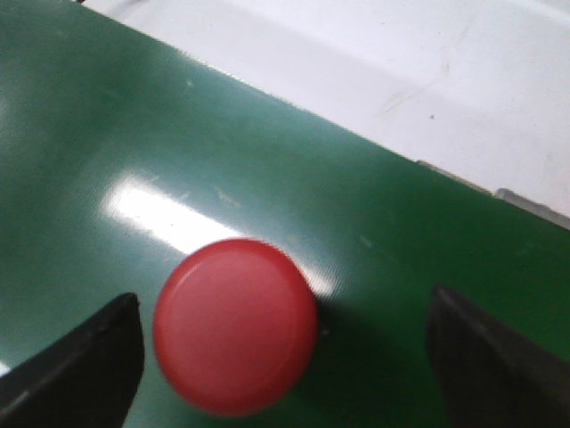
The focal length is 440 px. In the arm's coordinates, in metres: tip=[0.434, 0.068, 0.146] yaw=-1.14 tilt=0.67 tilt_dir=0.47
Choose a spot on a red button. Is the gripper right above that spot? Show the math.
Red button: pixel (236, 325)
Spot straight below the gripper: (293, 324)
Offset right in the image ≈ -0.013 m
Offset up in the image ≈ -0.001 m
Image right, in the arm's axes = (cos(yaw), sin(yaw)) = (cos(-1.14), sin(-1.14)) = (0.418, -0.909)
Image up, in the arm's axes = (-sin(yaw), cos(yaw)) = (0.909, 0.418)
Move = offset right × image right + offset up × image up = -0.013 × (0.418, -0.909) + (-0.001) × (0.909, 0.418) = (-0.006, 0.011) m
New position = tip + move = (0.434, 0.068) + (-0.006, 0.011) = (0.428, 0.079) m
Length of the move = √((-0.006)² + 0.011²) = 0.013 m
Lined up (within 0.02 m)? 0.013 < 0.02, so yes
